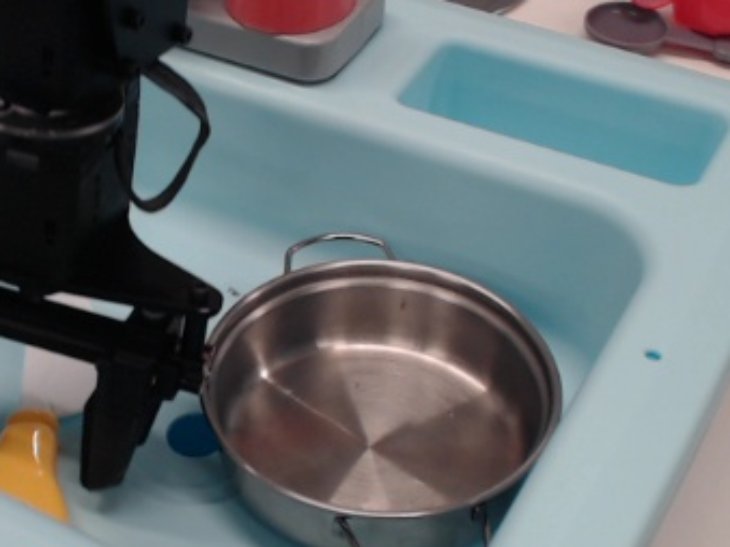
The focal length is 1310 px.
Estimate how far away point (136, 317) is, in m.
0.344
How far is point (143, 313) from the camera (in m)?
0.346
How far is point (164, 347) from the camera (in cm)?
34.6
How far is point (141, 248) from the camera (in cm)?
35.1
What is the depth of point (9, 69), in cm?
30.6
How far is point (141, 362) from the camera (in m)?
0.337
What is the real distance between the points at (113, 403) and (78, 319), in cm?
2.5
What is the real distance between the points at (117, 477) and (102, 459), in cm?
0.7
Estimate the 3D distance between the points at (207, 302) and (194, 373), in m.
0.021
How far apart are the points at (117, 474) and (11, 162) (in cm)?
9.5
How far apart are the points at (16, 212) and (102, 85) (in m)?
0.039
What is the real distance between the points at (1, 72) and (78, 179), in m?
0.032
